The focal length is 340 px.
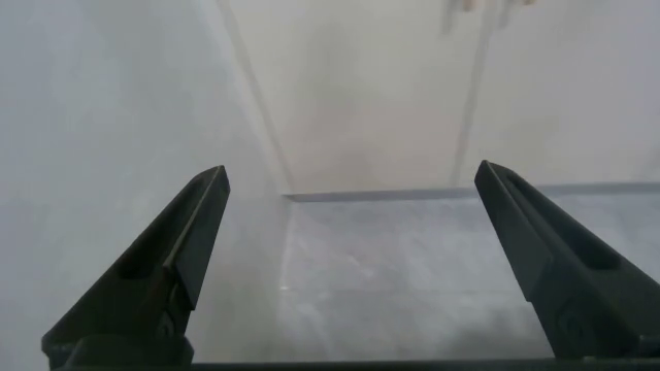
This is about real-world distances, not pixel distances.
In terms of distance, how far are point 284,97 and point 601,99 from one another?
58.5 cm

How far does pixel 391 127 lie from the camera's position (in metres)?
0.669

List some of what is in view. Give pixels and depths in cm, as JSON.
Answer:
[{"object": "floor", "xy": [393, 269], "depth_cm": 83.2}]

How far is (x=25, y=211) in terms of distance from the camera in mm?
260

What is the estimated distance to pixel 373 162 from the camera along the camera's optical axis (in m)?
0.750

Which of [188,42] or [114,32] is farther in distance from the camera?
[188,42]

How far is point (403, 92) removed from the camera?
60.2 centimetres

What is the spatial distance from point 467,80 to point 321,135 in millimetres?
298

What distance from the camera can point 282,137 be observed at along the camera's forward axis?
702 millimetres

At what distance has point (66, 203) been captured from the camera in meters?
0.295

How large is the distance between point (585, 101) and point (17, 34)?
796 mm

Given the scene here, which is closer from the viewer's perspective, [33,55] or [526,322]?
[33,55]

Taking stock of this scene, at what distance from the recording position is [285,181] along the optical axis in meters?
0.817

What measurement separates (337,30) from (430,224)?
0.564m

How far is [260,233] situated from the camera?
739mm

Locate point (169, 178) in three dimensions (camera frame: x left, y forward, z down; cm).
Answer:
(21.3, 43.7, -1.8)

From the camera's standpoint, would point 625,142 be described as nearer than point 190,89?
No

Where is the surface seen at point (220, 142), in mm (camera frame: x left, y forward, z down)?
(188, 565, -85)
